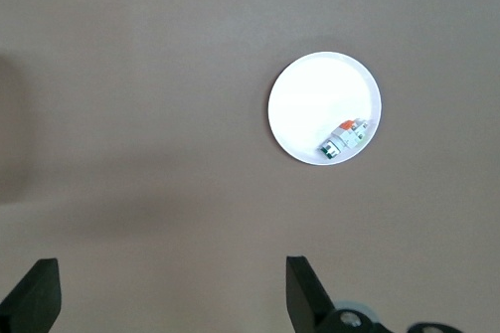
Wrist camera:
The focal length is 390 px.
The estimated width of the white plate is 7 in.
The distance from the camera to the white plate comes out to 25 in.
